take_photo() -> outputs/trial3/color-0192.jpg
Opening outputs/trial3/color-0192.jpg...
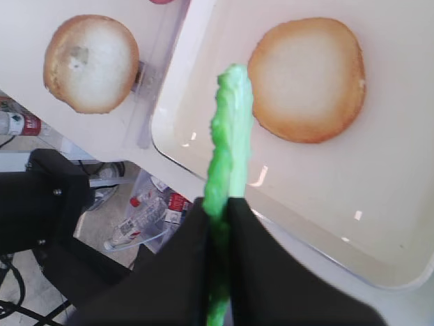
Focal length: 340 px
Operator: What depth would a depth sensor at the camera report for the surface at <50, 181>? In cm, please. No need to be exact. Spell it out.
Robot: Forty-three centimetres
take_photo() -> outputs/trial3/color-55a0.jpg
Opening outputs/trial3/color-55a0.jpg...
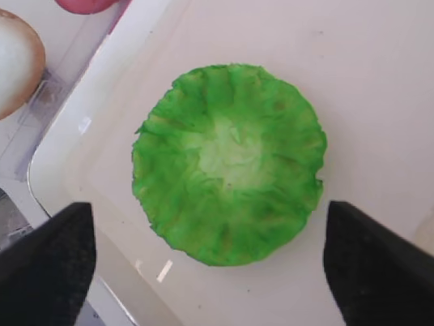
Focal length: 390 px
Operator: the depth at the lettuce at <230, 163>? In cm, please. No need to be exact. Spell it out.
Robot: Twenty-three centimetres
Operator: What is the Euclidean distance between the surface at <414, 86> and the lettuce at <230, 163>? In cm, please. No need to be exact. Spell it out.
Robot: Eleven centimetres
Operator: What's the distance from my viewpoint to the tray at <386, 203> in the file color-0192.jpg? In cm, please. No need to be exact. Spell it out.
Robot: Twenty-five centimetres
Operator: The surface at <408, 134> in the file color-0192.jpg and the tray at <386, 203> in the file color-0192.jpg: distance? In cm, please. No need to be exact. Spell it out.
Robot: Five centimetres
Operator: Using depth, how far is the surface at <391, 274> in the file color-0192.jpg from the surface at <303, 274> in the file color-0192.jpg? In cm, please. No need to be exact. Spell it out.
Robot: Twenty centimetres
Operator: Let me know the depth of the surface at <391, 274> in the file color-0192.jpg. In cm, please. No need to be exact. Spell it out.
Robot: Twenty-four centimetres
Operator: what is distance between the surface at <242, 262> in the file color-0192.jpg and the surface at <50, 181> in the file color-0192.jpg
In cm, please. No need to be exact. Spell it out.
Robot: Forty-one centimetres
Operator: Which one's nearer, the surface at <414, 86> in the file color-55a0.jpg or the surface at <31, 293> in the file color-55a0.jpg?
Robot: The surface at <31, 293> in the file color-55a0.jpg
